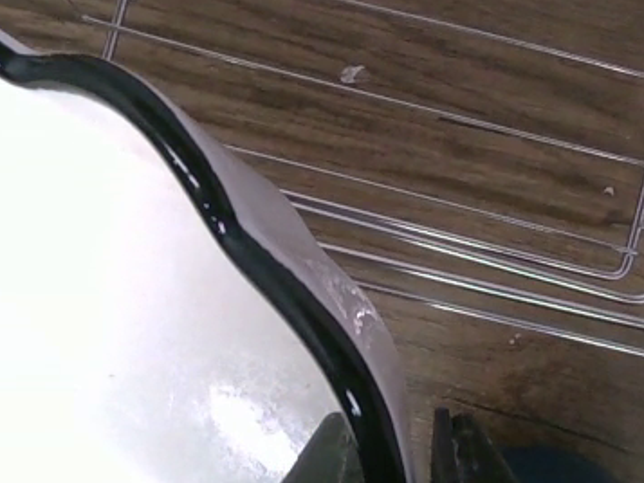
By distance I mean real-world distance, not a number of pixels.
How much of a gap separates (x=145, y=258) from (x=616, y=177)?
0.656 ft

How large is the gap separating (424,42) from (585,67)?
0.062m

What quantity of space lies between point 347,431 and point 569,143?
0.182 metres

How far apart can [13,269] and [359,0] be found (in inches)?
7.27

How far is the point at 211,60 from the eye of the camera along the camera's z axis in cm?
27.3

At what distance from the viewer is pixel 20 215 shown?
119mm

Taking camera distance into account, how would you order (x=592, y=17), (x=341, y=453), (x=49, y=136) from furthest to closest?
1. (x=592, y=17)
2. (x=49, y=136)
3. (x=341, y=453)

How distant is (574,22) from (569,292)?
10.3cm

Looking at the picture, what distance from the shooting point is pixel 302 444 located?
0.375 feet

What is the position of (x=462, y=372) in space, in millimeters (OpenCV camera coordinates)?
(54, 49, 266)

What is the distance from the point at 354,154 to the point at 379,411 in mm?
195

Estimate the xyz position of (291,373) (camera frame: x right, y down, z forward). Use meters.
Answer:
(-0.005, 0.021, 0.114)

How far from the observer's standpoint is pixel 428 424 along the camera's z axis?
26.9 centimetres

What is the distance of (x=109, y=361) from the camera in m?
0.123

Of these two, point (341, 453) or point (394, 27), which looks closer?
point (341, 453)

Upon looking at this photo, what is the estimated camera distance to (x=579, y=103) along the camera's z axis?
257 millimetres

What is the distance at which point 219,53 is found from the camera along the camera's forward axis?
27.2 cm

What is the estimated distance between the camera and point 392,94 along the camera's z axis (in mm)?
265

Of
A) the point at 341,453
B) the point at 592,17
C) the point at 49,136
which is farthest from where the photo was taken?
the point at 592,17

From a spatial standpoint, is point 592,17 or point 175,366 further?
point 592,17

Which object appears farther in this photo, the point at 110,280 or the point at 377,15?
the point at 377,15

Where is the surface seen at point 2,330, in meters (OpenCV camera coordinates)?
(-0.054, 0.015, 0.126)

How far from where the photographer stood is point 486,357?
265mm
